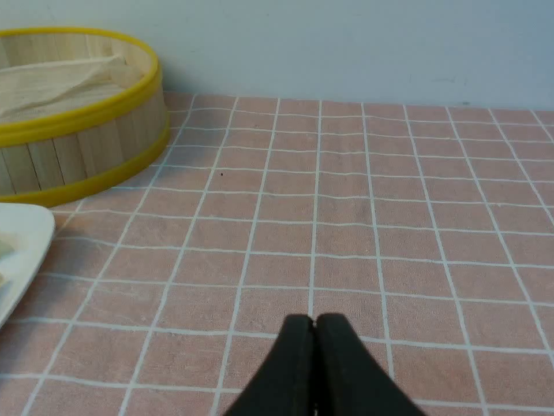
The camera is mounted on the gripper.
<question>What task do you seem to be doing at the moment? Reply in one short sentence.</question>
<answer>It isn't clear, since my gripper is just over a mostly empty tiled surface and isn't visibly holding anything.</answer>
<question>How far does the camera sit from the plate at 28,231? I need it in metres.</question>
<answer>0.342</answer>
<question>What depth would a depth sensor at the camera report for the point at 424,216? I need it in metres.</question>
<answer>0.392</answer>
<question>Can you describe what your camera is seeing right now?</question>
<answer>I'm looking across a pinkish-brown tiled surface with pale grout lines, with a plain light-coloured wall behind it. On the left there is a round container with yellow rims and light slatted sides, and part of a white dish with something on it. The dark tips of my gripper are at the bottom of the view.</answer>
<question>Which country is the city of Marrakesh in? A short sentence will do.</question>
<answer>Marrakesh is in Morocco.</answer>
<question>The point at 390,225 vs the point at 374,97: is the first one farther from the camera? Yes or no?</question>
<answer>no</answer>
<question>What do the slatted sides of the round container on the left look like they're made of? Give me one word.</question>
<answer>Wood</answer>
